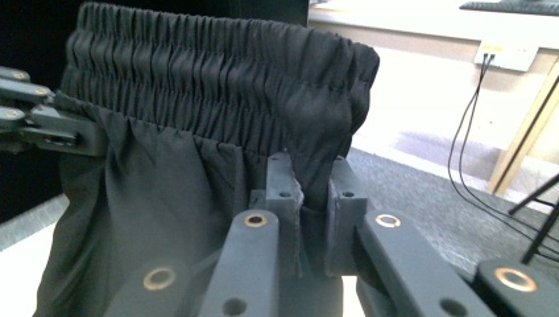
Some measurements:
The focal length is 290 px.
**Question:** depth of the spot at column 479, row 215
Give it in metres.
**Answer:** 1.24 meters

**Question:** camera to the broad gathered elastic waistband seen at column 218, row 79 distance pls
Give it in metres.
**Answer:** 0.13 meters

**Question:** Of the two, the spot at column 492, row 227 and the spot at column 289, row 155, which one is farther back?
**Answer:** the spot at column 492, row 227

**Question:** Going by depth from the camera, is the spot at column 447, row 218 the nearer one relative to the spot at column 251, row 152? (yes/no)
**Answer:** no

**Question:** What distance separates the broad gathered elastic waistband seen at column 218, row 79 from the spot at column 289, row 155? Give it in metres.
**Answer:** 0.05 meters

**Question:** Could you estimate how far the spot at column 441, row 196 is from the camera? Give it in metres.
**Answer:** 1.34 meters

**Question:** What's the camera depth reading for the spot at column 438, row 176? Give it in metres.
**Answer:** 1.45 meters

